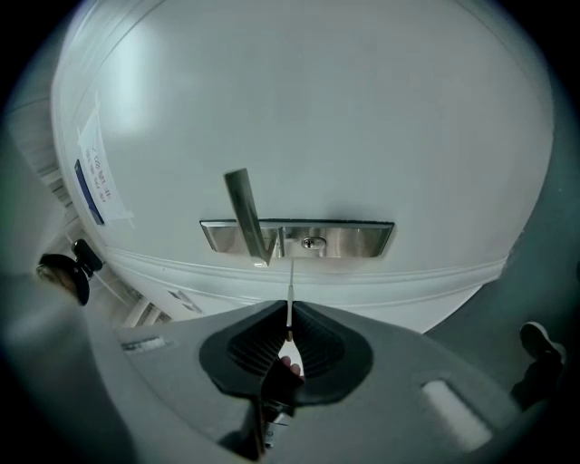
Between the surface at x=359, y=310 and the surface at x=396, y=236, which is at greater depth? The surface at x=359, y=310
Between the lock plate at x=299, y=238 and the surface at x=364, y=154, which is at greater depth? The lock plate at x=299, y=238
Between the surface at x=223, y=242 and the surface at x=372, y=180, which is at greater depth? The surface at x=223, y=242
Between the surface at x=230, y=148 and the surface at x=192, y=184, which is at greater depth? The surface at x=192, y=184
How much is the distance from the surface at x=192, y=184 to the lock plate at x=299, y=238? Roughly 184 mm
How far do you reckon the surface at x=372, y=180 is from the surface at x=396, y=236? Roughly 110 mm
